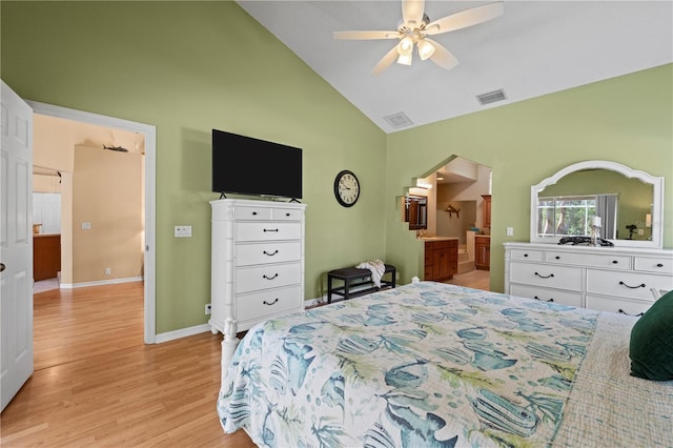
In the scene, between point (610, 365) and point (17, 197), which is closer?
point (610, 365)

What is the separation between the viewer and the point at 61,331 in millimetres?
3182

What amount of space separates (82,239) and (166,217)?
12.0 feet

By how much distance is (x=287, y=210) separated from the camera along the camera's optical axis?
332cm

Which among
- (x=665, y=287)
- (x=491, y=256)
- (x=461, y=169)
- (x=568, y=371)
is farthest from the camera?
(x=461, y=169)

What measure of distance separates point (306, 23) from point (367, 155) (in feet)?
6.88

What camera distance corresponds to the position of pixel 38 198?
23.1 feet

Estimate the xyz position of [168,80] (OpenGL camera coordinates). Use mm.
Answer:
(-1671, 1430, -2977)

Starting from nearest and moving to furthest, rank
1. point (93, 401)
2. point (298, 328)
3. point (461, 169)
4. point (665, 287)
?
point (298, 328)
point (93, 401)
point (665, 287)
point (461, 169)

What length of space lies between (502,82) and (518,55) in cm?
42

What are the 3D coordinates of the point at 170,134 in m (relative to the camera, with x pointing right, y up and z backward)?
(-1.66, 0.90, -3.00)

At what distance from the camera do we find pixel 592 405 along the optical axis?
891mm

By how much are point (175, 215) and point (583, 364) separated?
3265 mm

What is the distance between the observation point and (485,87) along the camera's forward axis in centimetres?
375

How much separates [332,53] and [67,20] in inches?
102

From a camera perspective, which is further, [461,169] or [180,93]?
[461,169]

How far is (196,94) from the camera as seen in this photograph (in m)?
3.15

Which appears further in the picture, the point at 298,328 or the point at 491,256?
the point at 491,256

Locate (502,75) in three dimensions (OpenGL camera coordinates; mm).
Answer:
(1955, 1757, -3527)

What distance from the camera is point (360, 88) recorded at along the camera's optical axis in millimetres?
4344

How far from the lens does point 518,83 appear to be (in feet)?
11.8

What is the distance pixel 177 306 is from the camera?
3064 mm

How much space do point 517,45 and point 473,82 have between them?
64 centimetres
